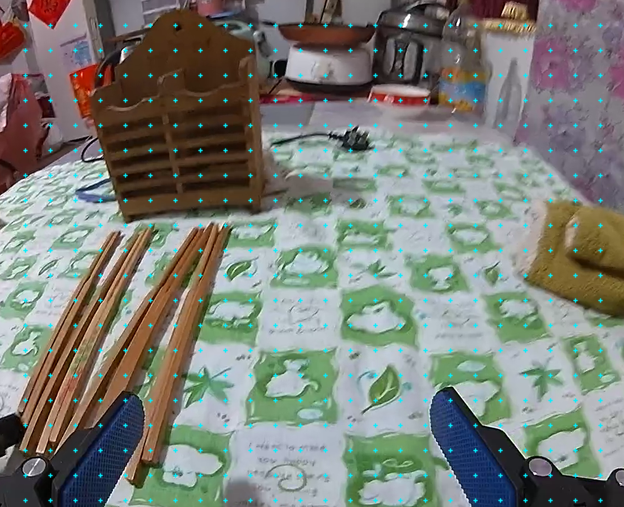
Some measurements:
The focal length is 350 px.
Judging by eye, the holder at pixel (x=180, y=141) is 27.6 cm from the camera.
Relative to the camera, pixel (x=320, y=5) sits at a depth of 190.1 cm.
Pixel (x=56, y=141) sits 211.7 cm from the camera.
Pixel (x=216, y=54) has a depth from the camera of 28.2 cm.
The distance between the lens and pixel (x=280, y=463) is 12.7 cm.
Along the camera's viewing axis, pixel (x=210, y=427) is 14.1 cm out.
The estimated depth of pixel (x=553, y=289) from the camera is 21.2 cm.
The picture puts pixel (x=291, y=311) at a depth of 20.4 cm.
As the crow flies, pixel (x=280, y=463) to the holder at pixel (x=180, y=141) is 25.9 cm.
